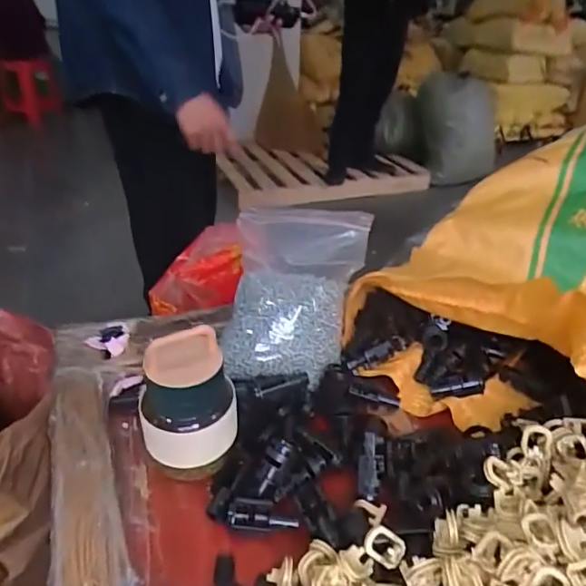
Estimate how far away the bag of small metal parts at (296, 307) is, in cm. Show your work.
Edges: (311, 208), (311, 385)
Physical span ≈ 18.3 cm
Apparent span = 385 - 208 = 177 px
Focal length ≈ 500 px
Depth = focal length * physical span / apparent span = 500 * 18.3 / 177 = 51.7 cm
